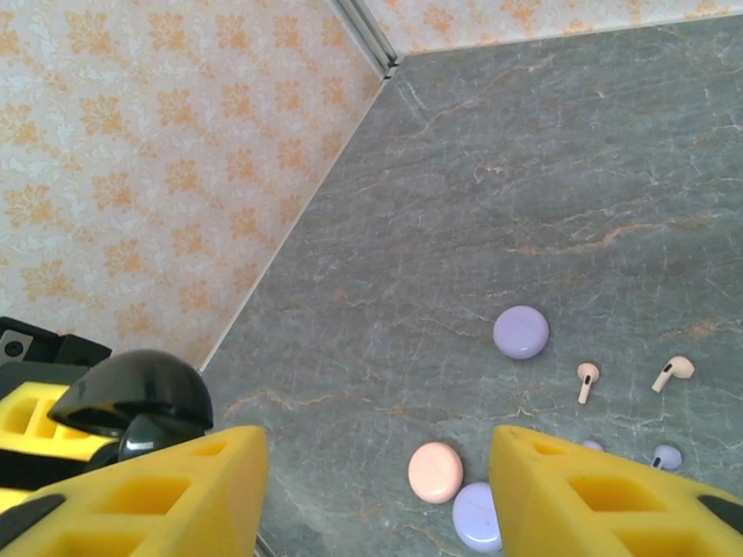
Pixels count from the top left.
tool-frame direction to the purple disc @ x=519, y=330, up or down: down
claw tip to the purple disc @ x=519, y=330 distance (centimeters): 34
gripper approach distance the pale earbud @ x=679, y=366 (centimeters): 20
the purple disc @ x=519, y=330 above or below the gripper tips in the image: above
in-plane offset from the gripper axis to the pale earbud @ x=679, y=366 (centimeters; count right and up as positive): [+22, -13]
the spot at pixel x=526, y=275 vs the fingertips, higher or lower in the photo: higher
